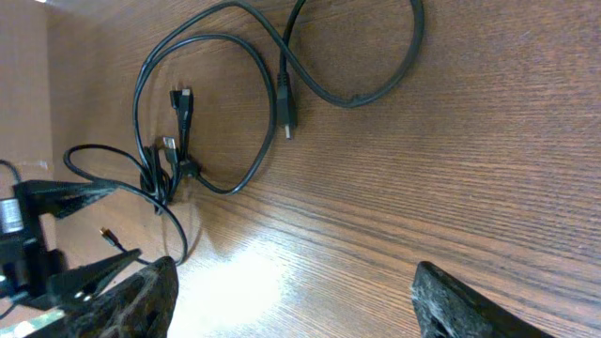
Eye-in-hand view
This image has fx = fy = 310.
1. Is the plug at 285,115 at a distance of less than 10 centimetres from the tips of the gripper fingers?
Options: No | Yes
No
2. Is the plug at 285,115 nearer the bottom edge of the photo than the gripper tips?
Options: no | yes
no
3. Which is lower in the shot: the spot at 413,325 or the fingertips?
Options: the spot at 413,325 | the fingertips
the spot at 413,325
